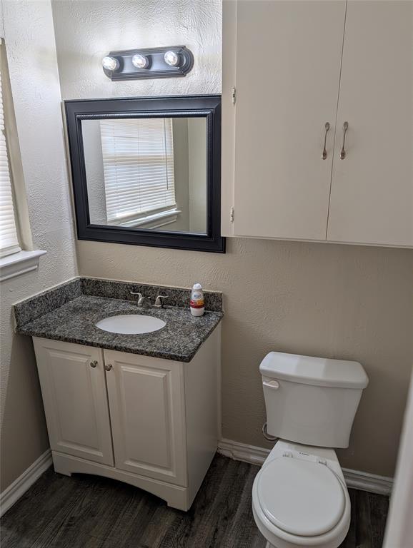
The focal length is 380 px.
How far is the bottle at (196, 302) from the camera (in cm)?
190.7
